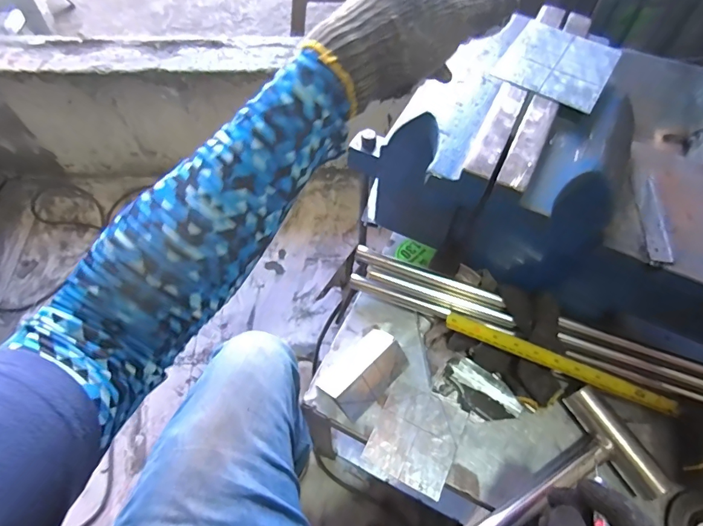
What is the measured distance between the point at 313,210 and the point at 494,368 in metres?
0.863

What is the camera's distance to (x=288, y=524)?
18.48 inches

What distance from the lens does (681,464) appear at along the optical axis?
1.517 ft

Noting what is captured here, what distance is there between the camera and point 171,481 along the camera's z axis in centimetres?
46.4

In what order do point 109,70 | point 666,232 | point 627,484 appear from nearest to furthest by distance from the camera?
1. point 666,232
2. point 627,484
3. point 109,70

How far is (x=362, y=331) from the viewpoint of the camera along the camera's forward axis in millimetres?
544

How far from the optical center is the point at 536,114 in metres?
0.368

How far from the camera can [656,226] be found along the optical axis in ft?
1.332

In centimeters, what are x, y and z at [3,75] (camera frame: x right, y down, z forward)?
(-81.5, -44.0, 100.0)

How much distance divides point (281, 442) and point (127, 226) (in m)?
0.349

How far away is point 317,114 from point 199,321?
15.4 centimetres

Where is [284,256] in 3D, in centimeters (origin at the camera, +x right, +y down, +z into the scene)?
(-18.6, -1.9, 119.1)

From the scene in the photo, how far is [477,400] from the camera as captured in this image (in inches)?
20.07

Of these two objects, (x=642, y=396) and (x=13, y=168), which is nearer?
(x=642, y=396)

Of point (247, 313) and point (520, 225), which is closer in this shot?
point (520, 225)

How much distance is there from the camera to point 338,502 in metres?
0.900

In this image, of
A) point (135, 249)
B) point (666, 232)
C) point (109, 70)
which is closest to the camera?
point (135, 249)

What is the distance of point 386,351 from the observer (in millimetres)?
503

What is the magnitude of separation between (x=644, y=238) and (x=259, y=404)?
44.7 cm

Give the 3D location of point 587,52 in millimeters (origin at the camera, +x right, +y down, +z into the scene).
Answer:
(225, -201, 407)

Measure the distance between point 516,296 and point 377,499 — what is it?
623 mm

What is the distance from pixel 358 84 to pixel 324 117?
0.093 ft

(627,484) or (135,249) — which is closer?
(135,249)
